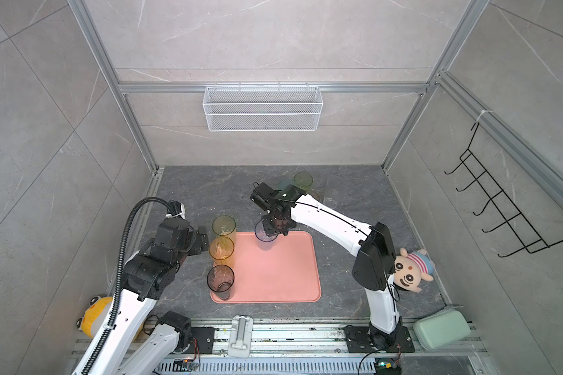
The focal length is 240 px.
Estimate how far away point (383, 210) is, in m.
1.070
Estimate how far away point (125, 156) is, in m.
1.035
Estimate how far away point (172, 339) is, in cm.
61.3
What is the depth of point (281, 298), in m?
0.831
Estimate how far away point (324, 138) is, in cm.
114.6
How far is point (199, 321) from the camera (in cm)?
80.6
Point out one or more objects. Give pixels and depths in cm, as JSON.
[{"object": "tall dark grey glass", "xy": [220, 282], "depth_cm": 83.7}, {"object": "tall green glass", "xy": [221, 223], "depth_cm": 86.3}, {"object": "pink tray", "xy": [245, 273], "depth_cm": 93.9}, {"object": "mint green box", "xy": [427, 334], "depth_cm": 72.4}, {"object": "white clamp on rail", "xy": [239, 345], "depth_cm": 71.8}, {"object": "white wire basket", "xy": [233, 113], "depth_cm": 95.7}]
